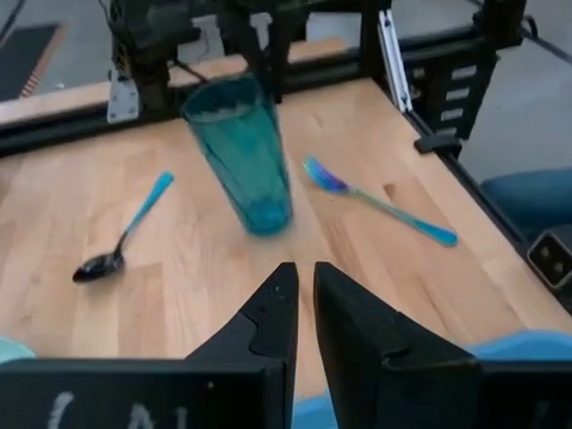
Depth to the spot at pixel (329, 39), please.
about 75.1 cm
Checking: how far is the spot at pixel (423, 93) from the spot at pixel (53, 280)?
about 66.5 cm
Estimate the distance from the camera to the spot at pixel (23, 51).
about 280.7 cm
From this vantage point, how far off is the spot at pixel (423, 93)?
about 71.8 cm
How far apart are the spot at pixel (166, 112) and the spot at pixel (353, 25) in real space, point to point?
about 41.9 cm
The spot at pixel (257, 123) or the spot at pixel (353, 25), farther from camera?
the spot at pixel (353, 25)
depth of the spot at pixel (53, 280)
about 42.9 cm
